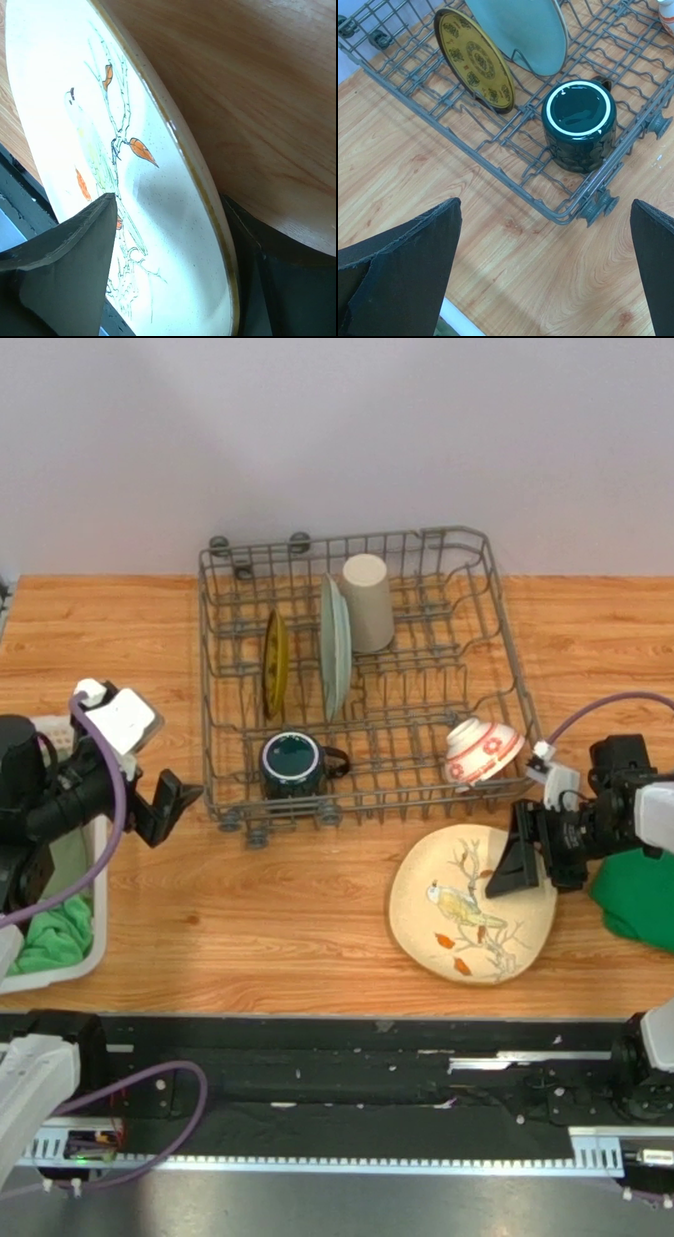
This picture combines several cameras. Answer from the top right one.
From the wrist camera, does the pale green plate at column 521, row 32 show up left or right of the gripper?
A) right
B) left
B
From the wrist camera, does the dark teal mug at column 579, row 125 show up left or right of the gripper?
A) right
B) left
A
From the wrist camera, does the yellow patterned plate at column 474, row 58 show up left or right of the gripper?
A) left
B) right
A
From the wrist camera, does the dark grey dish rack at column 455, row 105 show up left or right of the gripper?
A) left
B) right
A
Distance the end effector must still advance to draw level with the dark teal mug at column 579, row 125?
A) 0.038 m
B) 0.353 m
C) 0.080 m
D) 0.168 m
D
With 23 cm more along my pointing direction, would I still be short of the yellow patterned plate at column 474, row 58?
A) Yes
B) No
A
